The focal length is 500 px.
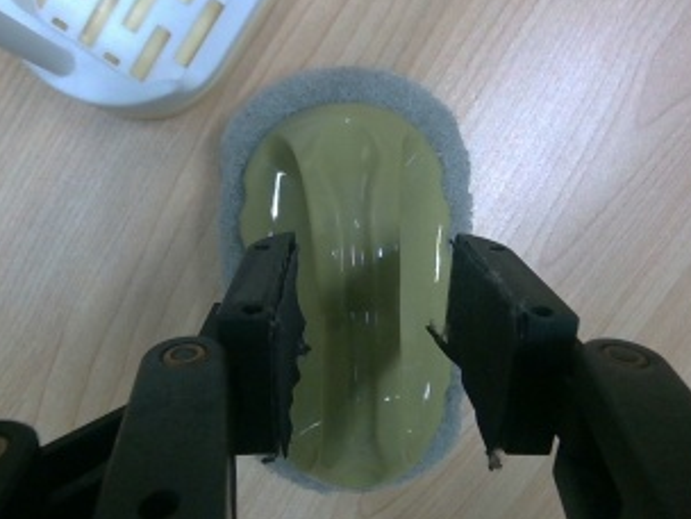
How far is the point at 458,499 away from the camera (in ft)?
0.63

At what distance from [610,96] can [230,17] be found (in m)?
0.13

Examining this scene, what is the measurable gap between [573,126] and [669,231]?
0.05m

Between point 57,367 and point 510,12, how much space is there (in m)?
0.20

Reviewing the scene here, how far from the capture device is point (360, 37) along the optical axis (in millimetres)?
165

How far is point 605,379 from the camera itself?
65mm

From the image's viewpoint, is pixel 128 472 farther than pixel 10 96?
No

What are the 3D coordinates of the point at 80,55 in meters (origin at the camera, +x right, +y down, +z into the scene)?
(-0.074, -0.057, 0.135)

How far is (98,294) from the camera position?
17.4 centimetres

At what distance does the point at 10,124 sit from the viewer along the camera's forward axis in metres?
0.16

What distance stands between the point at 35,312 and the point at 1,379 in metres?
0.03

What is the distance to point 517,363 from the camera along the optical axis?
75mm

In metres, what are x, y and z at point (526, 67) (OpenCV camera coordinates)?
(0.061, -0.065, 0.169)

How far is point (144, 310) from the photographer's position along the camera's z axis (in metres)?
0.18

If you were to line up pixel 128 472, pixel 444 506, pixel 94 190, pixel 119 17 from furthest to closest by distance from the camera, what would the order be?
pixel 444 506
pixel 94 190
pixel 119 17
pixel 128 472

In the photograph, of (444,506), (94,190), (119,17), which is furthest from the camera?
(444,506)

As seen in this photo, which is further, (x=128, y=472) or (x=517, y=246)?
(x=517, y=246)

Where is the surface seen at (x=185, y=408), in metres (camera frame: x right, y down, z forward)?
(-0.020, 0.018, 0.060)

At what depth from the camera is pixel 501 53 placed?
16.8 cm

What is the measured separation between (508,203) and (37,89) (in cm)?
16.6

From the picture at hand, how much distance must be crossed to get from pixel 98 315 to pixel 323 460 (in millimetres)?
99

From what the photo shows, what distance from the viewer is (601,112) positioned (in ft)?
0.57

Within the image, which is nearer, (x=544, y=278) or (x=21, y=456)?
(x=21, y=456)
